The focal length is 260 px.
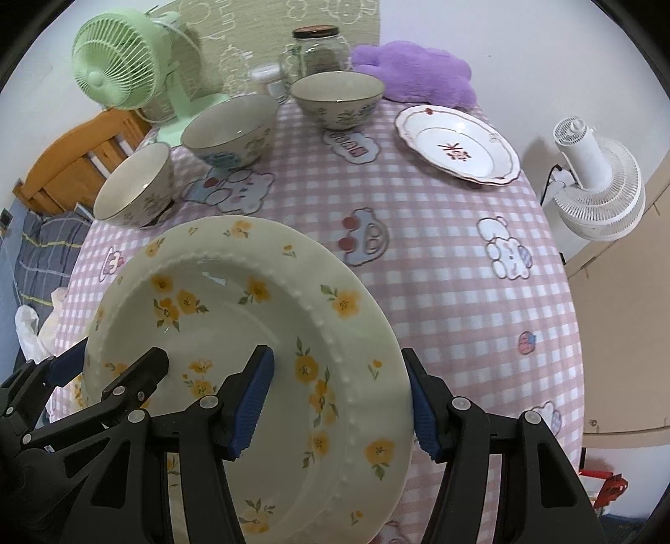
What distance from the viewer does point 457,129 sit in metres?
0.305

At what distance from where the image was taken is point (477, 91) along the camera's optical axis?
37.0 cm

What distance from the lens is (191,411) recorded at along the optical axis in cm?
6.8

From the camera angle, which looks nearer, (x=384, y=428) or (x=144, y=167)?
(x=384, y=428)

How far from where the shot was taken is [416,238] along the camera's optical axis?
0.794 ft

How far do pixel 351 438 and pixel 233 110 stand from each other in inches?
14.93

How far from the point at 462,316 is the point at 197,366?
0.692 feet

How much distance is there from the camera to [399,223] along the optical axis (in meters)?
0.250

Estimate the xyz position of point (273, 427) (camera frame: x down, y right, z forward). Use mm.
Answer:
(72, -30, 116)

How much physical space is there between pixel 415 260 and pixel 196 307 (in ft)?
0.616

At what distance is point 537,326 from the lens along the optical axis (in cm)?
19.8

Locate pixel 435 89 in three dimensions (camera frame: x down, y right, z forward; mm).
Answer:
(-331, 172, 312)

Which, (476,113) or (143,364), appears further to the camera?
(476,113)

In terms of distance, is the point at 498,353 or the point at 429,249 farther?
the point at 429,249

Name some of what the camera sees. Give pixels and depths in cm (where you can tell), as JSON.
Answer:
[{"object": "pink checked tabletop", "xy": [440, 293], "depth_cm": 21.8}, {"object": "lidded glass jar", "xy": [320, 50]}, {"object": "purple plush toy", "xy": [419, 71]}, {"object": "white fan", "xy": [595, 184]}]

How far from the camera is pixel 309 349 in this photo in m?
0.113

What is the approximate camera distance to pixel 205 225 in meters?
0.130

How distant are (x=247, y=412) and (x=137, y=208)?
257 mm
